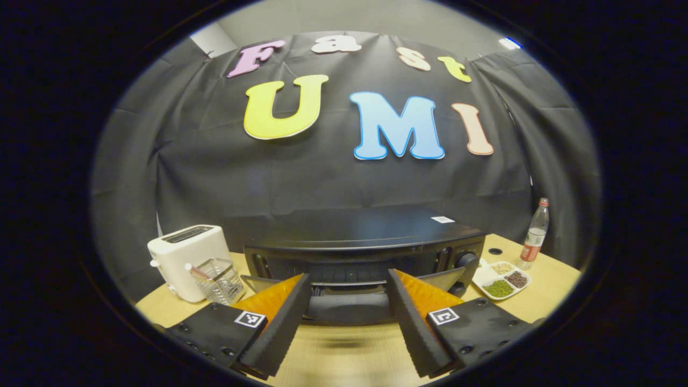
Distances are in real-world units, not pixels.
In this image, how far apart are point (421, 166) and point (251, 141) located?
621 mm

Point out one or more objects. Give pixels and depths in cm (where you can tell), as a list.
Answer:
- toaster (188,260)
- bottle (535,236)
- table (344,357)
- divided dish (501,279)
- door (355,293)
- electric oven (365,252): 19.4 cm

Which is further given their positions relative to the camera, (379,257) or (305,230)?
(305,230)

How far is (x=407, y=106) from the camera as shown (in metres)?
0.56

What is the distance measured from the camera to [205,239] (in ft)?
1.00

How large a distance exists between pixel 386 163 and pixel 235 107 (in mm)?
662

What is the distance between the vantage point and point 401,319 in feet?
0.26

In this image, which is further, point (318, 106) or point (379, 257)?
point (318, 106)

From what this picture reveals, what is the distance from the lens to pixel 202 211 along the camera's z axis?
51.1 cm

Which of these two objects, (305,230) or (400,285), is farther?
(305,230)

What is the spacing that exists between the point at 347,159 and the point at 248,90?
0.58 meters

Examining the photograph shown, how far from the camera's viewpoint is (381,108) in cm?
55.8

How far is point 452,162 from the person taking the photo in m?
0.57

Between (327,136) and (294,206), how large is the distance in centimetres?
29.2

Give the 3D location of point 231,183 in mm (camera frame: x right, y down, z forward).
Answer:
(-408, -56, 522)

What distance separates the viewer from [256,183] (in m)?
0.54

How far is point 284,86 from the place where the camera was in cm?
53.1

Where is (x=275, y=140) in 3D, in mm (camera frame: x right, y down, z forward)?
(-238, -222, 529)
